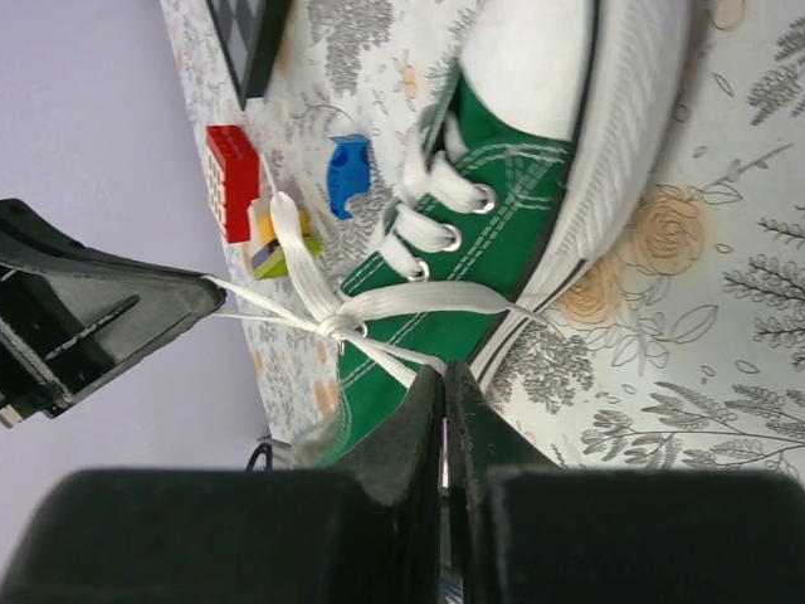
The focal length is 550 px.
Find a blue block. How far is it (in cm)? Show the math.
Location: (350, 169)
Opposite edges: (327, 177), (369, 177)
Size in pixels = 369 − 327 = 42 px
Physical size ≈ 2.6 cm
Depth = focal length × physical size ÷ size in pixels = 550 × 2.6 ÷ 42 = 34.0 cm
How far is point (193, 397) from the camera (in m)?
0.78
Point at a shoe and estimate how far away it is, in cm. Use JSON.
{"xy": [532, 147], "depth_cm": 16.4}
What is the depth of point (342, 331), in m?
0.19
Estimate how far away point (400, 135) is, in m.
0.30
